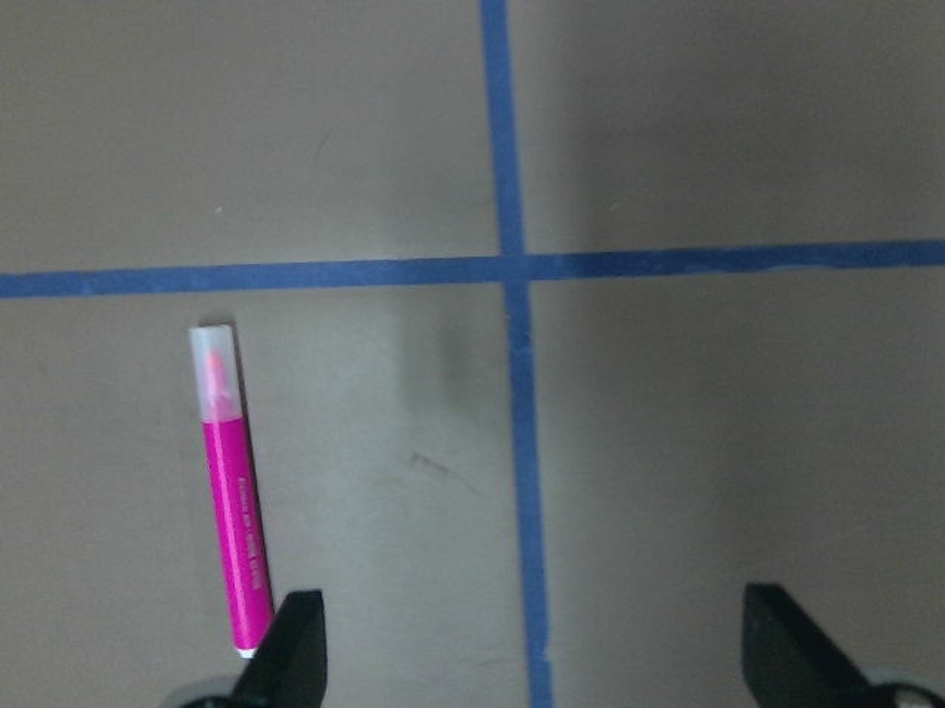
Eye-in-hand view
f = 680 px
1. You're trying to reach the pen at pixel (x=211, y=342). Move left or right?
left
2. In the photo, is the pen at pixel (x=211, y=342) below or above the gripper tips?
above
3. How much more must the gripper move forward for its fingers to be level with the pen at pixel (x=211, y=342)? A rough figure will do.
about 11 cm
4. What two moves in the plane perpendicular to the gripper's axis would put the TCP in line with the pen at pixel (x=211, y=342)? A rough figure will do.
12 cm to the left, then 5 cm up
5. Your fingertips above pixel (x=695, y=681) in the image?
yes
